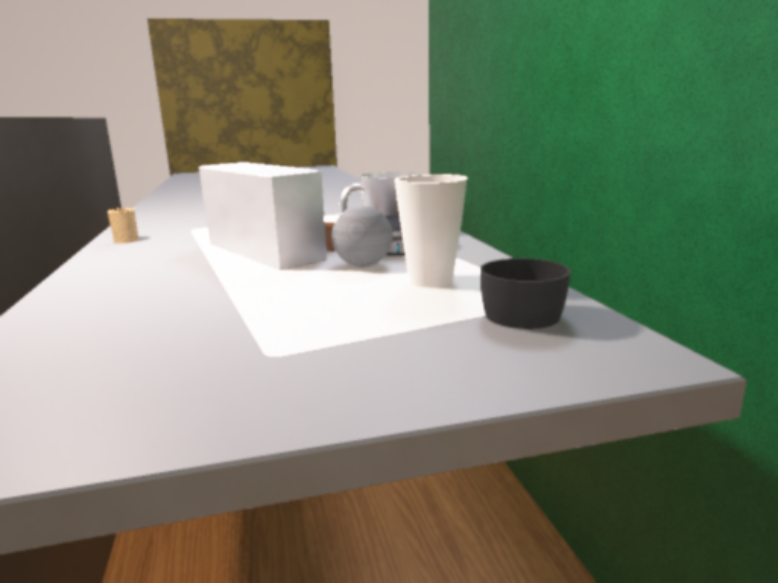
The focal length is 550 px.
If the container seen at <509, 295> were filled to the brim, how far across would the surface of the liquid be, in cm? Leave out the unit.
6.7
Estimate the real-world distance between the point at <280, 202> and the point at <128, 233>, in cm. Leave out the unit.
30.1
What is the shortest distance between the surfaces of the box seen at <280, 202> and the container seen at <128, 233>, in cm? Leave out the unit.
11.9
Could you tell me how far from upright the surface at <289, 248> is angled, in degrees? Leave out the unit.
0
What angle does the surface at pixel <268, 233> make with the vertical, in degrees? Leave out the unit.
0
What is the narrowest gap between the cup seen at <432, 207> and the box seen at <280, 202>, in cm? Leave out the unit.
11.5
